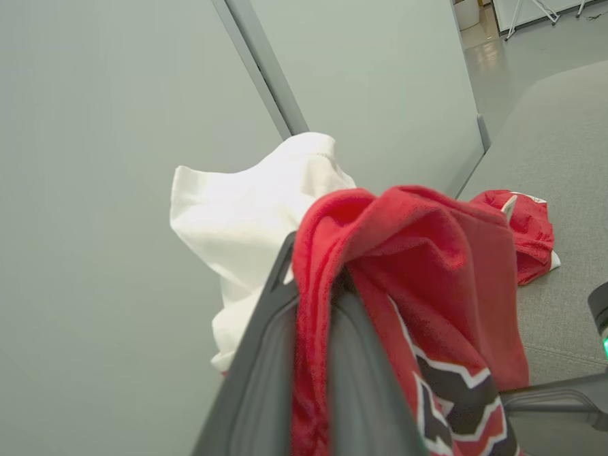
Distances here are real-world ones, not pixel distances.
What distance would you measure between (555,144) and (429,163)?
0.449 metres

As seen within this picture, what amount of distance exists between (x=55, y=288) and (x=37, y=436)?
19.5 centimetres

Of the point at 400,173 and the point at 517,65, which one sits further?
the point at 517,65

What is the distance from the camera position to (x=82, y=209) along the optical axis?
44.5 centimetres

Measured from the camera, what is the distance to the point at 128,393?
1.611 feet

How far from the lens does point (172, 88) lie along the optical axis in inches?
20.80

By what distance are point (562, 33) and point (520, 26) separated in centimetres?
57.7

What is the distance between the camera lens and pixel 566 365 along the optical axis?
1.262 ft

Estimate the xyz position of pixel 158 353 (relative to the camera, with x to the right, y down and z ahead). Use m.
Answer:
(-0.229, 0.200, 0.523)

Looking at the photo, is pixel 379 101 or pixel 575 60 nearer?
pixel 379 101

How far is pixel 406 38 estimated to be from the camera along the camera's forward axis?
1.002 meters

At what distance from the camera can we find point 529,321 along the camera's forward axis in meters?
0.426

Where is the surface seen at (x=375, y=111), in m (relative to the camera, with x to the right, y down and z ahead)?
(0.198, -0.320, 0.910)

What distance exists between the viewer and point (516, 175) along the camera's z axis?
26.20 inches

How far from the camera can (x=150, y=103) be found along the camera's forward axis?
50.6cm

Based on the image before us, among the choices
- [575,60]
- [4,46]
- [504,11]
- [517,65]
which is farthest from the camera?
[504,11]

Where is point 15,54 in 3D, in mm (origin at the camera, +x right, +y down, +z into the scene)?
(-355, -214, 383)

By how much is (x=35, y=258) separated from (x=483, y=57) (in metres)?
4.000

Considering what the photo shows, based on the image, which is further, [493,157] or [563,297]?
[493,157]

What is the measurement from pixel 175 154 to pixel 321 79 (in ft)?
1.344

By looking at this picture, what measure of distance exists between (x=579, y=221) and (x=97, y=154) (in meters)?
0.713

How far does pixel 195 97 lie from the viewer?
1.829 ft

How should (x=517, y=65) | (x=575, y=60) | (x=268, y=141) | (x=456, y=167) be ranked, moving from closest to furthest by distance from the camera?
(x=268, y=141), (x=456, y=167), (x=575, y=60), (x=517, y=65)
